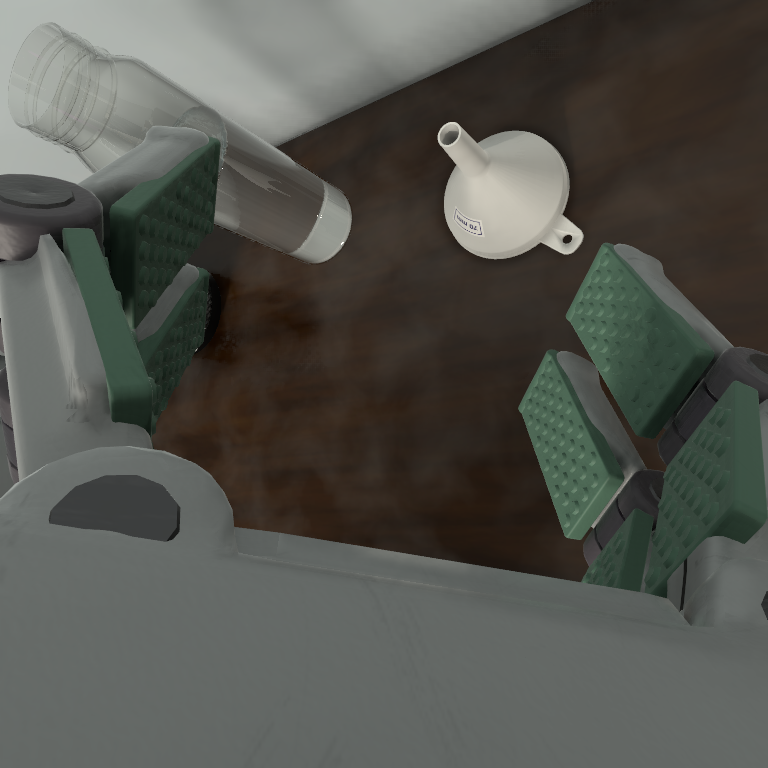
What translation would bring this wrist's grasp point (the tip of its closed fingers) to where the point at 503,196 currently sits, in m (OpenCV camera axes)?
(0.059, -0.080, 0.160)

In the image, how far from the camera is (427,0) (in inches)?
11.86

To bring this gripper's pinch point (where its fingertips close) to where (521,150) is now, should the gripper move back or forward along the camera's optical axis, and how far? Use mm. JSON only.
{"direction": "forward", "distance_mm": 163}

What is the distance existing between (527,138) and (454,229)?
60mm

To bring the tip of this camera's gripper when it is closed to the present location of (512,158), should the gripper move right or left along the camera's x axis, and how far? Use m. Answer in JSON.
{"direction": "right", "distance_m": 0.063}

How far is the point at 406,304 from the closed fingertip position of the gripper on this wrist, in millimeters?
225

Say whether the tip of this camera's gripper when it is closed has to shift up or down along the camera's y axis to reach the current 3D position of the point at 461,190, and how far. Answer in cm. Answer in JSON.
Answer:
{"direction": "up", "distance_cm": 8.6}

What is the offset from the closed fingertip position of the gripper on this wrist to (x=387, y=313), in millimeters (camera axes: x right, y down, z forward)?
(0, -29, 229)

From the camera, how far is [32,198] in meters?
0.07

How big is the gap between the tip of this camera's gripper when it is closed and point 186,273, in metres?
0.05

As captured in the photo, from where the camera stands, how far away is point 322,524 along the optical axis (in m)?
0.37

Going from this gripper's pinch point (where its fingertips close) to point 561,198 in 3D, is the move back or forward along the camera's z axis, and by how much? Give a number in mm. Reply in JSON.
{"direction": "forward", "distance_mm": 170}

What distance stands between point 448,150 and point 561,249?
8.6cm

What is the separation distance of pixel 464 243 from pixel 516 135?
62 millimetres

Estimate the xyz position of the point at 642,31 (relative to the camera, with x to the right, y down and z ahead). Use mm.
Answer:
(134, -183, 291)

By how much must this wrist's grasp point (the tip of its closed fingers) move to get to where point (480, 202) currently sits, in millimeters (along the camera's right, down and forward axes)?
(48, -78, 164)

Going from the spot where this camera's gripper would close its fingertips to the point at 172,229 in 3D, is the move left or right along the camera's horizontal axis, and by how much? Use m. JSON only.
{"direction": "left", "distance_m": 0.038}

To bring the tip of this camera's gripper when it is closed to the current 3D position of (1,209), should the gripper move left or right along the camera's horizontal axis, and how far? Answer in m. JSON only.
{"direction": "left", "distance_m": 0.048}

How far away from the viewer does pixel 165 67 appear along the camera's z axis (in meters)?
0.33

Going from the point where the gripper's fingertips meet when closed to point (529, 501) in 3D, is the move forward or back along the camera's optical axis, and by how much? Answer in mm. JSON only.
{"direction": "forward", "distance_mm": 173}
